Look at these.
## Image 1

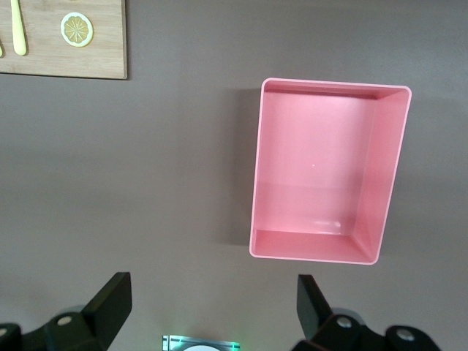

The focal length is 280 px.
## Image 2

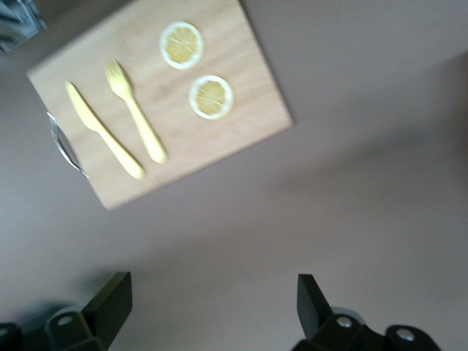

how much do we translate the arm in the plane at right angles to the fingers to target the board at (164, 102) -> Left: 9 cm, up: 14 cm
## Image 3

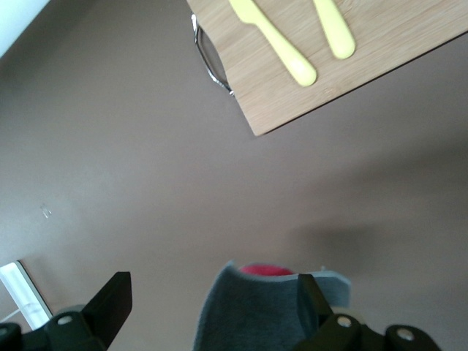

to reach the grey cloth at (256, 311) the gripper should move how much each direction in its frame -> Right: 2 cm, down: 2 cm, forward: 0 cm
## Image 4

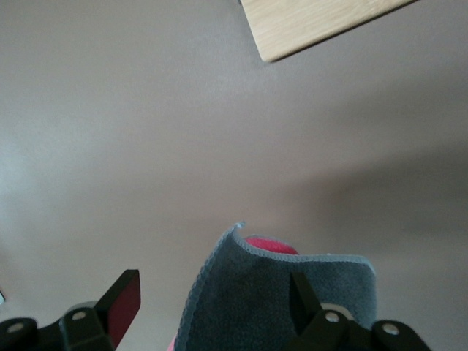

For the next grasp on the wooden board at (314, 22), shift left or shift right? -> Right
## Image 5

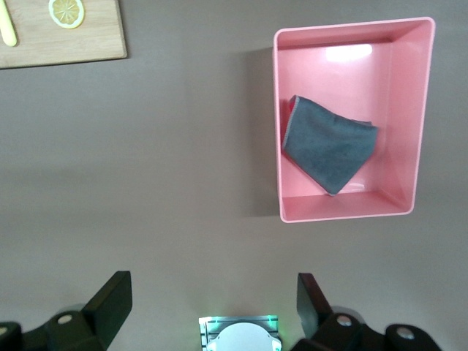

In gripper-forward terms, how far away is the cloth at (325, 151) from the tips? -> 40 cm
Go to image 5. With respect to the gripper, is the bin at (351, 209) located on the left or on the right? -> Right
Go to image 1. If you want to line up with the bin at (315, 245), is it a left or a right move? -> Right
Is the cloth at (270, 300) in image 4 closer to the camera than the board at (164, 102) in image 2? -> Yes
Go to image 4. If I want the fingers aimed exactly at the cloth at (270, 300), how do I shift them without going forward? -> Right: 3 cm, down: 1 cm
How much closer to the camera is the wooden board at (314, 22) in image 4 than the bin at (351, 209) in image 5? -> 28 cm
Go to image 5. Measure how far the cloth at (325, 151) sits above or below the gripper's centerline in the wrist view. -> Up: 6 cm
